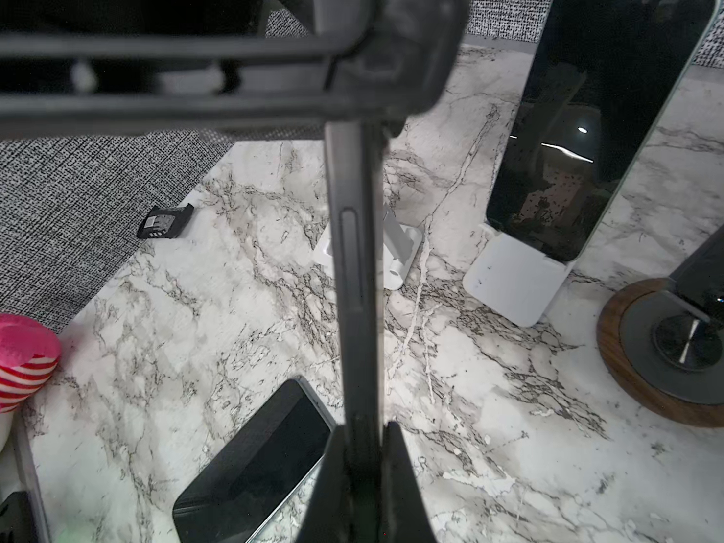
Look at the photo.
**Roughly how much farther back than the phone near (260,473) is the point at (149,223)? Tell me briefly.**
17.8 centimetres farther.

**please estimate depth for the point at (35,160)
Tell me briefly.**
41.4 centimetres or so.

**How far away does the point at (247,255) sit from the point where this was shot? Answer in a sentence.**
The depth is 40.2 centimetres.

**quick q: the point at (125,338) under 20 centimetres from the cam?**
no

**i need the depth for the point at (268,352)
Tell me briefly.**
33.7 centimetres, roughly.

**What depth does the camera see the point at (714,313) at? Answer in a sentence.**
It's about 17.3 centimetres away.

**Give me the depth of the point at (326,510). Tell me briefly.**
Close to 6.6 centimetres.

